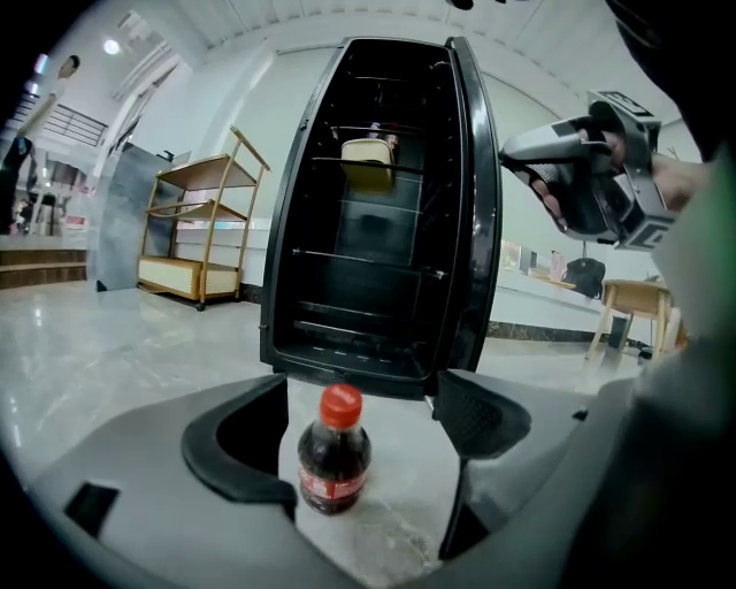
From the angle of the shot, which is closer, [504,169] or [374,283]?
[374,283]

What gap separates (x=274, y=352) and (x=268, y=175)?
3.351ft

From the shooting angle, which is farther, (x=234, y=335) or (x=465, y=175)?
(x=234, y=335)

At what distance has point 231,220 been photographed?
0.78m

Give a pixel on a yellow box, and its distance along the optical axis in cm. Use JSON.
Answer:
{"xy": [368, 178], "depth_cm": 38.4}

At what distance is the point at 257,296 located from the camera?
34.31 inches

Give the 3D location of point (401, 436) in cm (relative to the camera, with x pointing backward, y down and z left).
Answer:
(-23.6, 23.8, -5.8)

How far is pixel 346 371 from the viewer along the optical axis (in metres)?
0.33

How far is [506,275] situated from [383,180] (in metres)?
0.92

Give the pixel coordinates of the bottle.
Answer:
[335,454]

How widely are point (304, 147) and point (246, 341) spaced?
54.7cm

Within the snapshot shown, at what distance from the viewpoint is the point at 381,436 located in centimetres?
23.3

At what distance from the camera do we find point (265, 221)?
825 millimetres

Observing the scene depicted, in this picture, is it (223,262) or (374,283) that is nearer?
(374,283)

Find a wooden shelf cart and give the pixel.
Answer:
(202, 219)

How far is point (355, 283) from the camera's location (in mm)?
492

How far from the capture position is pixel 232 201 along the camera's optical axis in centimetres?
82.3

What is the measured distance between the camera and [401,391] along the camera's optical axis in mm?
323

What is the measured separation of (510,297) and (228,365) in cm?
130.3

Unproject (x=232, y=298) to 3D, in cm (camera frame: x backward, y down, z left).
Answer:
(-83.8, 3.1, 75.5)

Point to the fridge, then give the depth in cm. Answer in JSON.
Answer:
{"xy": [369, 229], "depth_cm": 59.5}
